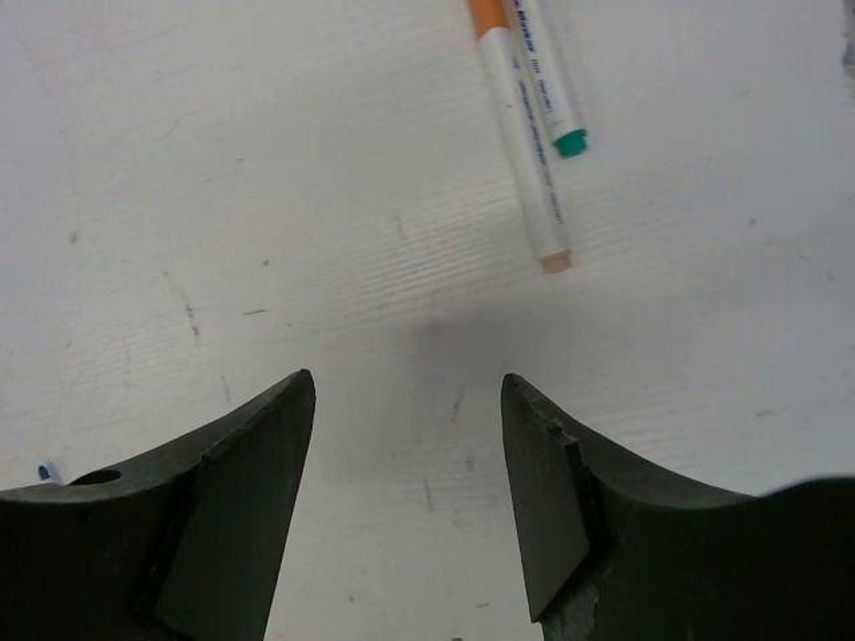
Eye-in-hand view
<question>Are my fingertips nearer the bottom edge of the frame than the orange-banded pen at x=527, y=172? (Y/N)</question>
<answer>Y</answer>
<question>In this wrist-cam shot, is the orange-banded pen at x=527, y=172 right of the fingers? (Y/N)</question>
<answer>Y</answer>
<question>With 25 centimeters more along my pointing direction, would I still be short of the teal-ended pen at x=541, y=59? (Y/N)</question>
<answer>N</answer>
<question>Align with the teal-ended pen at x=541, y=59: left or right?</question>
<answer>right</answer>
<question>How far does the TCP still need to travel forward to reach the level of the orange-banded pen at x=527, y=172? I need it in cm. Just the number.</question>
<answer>9.1</answer>
